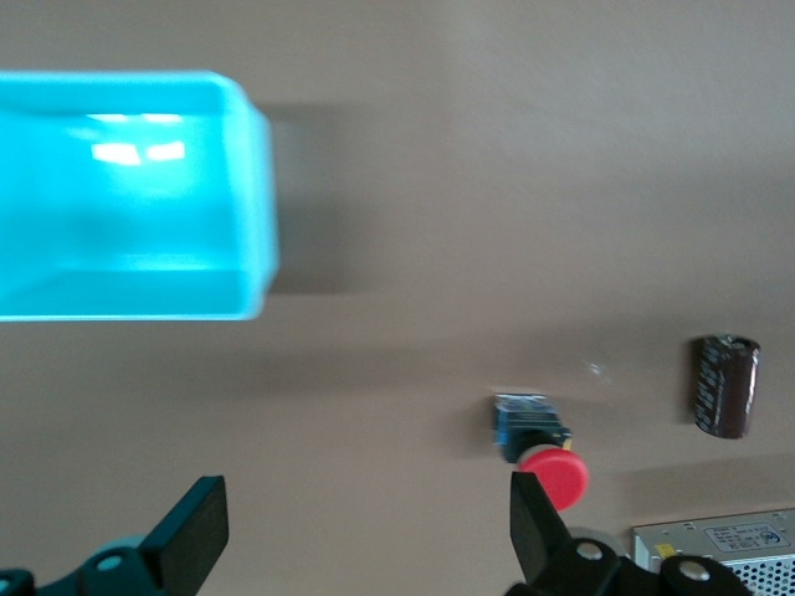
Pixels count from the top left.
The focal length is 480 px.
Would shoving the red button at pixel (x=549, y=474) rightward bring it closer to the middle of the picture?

no

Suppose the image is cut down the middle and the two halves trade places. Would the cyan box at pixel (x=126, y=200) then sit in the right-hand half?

yes

